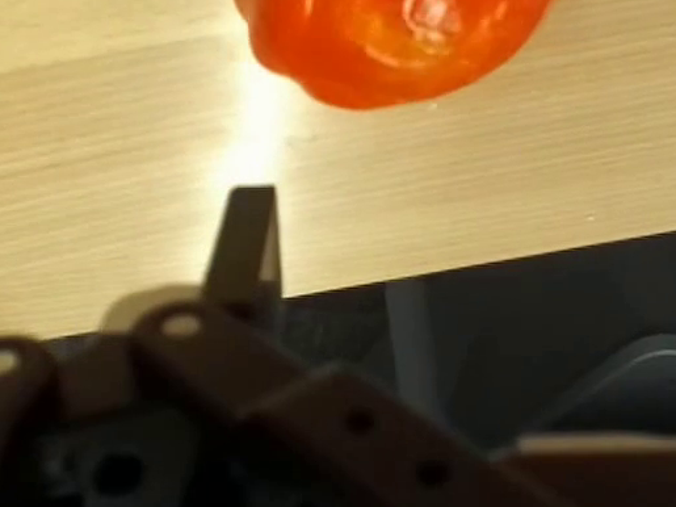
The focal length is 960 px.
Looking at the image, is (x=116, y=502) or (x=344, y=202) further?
(x=344, y=202)

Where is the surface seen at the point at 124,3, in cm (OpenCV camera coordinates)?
(-6.2, -7.3, 27.8)

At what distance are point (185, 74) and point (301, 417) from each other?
0.722 feet

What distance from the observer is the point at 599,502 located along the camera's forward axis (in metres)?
0.076

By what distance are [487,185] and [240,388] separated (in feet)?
0.760

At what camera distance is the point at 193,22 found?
11.11 inches

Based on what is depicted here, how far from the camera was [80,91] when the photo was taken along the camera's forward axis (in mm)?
301

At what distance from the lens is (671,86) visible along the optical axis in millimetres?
297

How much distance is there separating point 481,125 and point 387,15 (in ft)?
0.370

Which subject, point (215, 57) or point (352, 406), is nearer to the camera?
point (352, 406)

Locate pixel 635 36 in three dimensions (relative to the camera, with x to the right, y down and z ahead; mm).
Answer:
(91, -66, 284)

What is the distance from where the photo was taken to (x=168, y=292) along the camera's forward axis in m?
0.361

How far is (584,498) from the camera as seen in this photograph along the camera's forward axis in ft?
0.251

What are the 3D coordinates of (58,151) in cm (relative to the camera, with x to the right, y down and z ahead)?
(-9.0, -3.3, 31.7)

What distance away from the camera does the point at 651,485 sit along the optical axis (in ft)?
0.293

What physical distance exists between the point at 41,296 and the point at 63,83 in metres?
0.097

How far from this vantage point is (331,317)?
147.8cm

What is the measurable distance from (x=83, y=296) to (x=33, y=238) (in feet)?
0.100

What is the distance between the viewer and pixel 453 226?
13.20 inches

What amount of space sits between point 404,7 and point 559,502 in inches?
5.48
